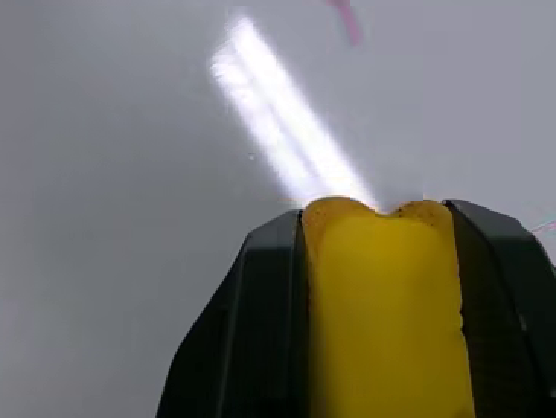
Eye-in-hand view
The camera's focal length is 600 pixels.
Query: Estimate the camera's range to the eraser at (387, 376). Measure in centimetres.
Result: Roughly 8.1 cm.
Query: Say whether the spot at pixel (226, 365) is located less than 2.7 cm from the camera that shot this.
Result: Nope.
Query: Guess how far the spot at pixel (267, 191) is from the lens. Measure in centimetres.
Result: Roughly 13.2 cm.
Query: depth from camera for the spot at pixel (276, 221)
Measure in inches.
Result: Roughly 3.8 in.
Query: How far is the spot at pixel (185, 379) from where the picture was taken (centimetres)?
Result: Roughly 6.7 cm.
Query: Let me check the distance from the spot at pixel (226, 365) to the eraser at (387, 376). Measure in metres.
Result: Roughly 0.026 m.
